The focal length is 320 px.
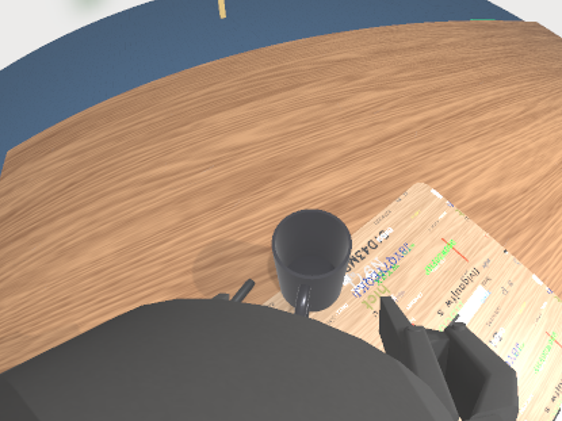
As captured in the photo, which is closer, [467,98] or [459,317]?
[459,317]

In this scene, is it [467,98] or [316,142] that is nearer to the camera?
[316,142]

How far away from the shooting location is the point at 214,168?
453mm

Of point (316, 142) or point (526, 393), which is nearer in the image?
point (526, 393)

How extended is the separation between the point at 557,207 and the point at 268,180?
456 millimetres

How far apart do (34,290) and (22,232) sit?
0.122 meters

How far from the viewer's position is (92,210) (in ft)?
1.392

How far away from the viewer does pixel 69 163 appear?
0.490m

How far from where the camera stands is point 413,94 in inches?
21.25

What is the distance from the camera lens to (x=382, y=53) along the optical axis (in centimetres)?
63.7

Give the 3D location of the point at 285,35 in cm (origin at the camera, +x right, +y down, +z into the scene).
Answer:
(-0.4, -135.5, 223.6)

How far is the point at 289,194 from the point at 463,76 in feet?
1.664

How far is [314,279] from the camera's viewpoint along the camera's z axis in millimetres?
249

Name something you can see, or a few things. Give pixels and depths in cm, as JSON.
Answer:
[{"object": "plug", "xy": [244, 291], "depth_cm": 33.4}, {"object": "mug", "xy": [310, 255], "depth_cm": 35.6}]

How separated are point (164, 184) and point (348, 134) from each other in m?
0.287

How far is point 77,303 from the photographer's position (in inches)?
13.44

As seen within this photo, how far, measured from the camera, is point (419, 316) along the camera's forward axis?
0.308m

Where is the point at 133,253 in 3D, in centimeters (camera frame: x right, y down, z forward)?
(-19.0, 5.5, 37.9)
